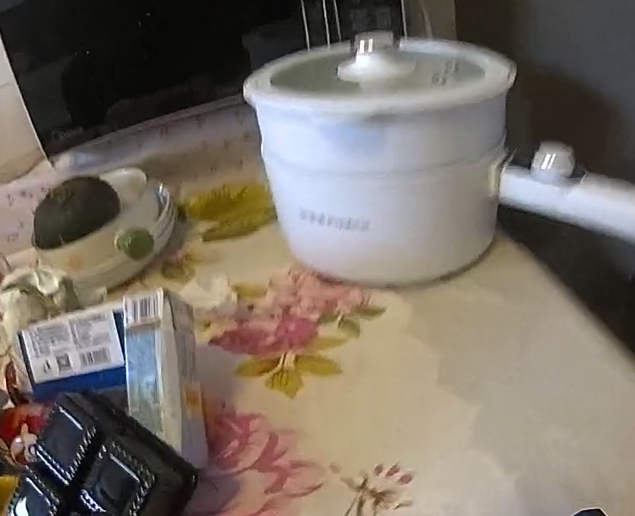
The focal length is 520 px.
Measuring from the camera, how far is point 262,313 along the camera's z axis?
460 millimetres

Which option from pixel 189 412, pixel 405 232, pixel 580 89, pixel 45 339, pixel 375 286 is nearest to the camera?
pixel 189 412

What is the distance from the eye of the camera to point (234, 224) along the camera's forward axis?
59.4 centimetres

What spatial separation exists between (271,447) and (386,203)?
20.2 cm

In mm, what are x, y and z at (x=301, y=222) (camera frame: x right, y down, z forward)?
(-14, -31, 450)

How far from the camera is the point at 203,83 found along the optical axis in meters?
0.565

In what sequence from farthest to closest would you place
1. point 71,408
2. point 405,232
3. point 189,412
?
point 405,232, point 189,412, point 71,408

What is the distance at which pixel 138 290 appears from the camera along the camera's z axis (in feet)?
1.702

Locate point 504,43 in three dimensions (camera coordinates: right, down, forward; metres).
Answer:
(0.256, -0.320, 0.669)

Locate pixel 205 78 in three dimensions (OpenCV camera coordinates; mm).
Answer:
(-128, -209, 562)

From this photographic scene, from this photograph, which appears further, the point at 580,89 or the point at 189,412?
the point at 580,89

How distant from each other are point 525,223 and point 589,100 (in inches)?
9.23

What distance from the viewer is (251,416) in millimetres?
365

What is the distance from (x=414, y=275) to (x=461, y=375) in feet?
0.353

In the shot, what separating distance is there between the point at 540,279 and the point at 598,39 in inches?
10.61

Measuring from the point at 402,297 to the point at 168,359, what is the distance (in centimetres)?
21.7

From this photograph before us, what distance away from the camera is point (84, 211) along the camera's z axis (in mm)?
508

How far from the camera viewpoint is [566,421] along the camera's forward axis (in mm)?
316

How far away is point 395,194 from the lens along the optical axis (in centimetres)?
39.6

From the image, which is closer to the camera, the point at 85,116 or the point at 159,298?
the point at 159,298

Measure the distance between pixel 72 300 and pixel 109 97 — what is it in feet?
0.903

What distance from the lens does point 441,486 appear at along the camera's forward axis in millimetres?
293

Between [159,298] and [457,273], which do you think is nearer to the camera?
[159,298]
